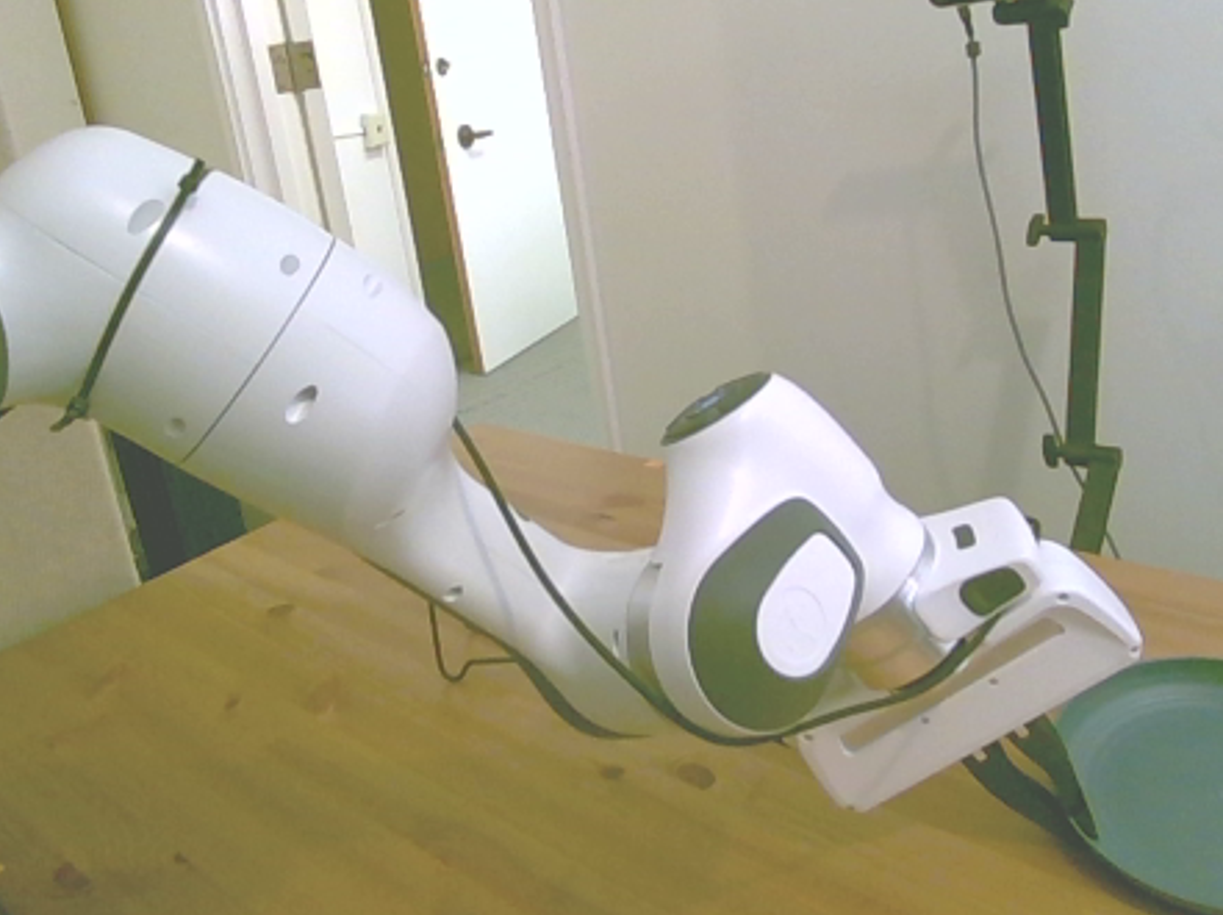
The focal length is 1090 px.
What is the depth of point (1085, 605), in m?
0.558
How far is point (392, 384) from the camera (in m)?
0.420
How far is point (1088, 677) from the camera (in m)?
0.577
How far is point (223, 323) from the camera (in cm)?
39.9
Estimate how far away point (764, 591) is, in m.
0.485
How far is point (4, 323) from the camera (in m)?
0.379
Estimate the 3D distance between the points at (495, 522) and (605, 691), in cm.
9.9
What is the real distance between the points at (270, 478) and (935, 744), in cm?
39.8
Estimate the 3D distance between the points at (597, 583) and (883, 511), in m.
0.151
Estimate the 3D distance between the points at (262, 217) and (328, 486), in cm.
10.8
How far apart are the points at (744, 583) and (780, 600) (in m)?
0.019
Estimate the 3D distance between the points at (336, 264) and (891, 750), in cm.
41.0
